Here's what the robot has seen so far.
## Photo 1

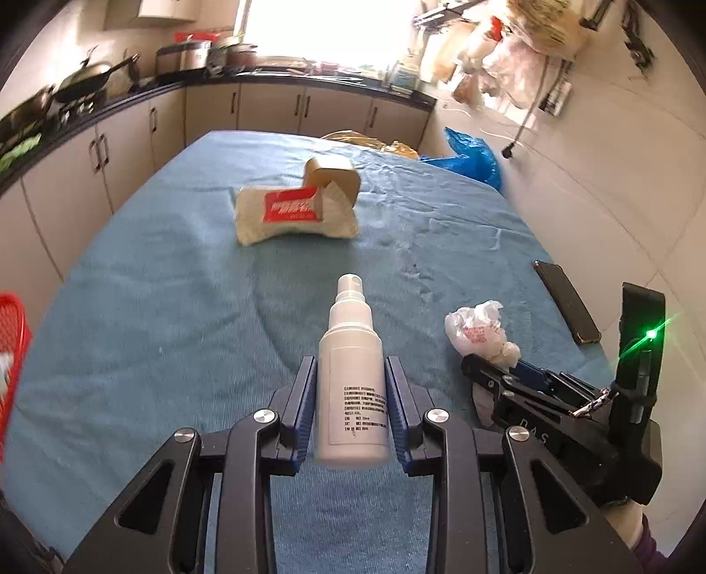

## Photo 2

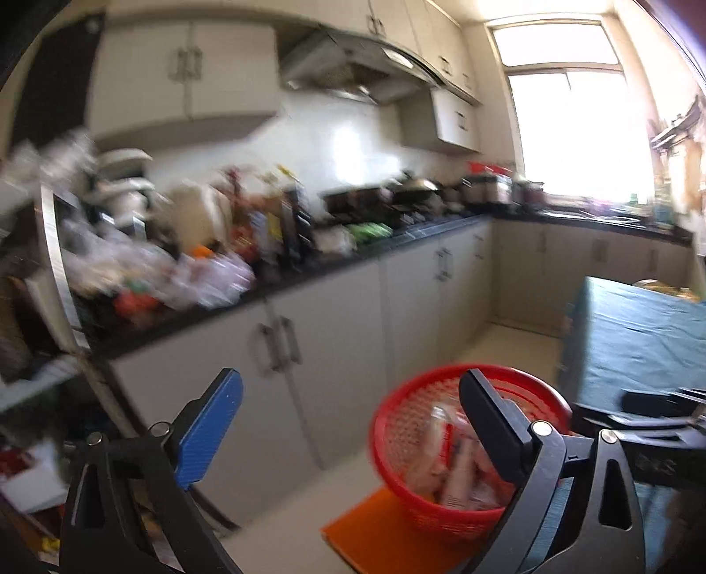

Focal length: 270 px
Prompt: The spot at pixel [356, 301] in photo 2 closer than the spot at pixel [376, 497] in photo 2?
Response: No.

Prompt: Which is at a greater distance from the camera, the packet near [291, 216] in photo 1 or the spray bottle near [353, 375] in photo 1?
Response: That's the packet.

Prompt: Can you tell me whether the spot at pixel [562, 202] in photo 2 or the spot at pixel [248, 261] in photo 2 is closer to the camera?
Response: The spot at pixel [248, 261] in photo 2 is closer to the camera.

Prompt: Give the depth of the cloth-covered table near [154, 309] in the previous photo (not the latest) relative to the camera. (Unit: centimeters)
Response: About 17.5 cm.

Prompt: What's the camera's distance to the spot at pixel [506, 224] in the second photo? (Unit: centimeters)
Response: Estimated at 147.1 cm.

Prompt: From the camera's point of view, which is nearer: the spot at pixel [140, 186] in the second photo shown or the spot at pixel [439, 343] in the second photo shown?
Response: The spot at pixel [140, 186] in the second photo shown is the nearer one.

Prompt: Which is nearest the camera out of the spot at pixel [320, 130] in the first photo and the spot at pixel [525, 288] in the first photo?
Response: The spot at pixel [525, 288] in the first photo is closer.

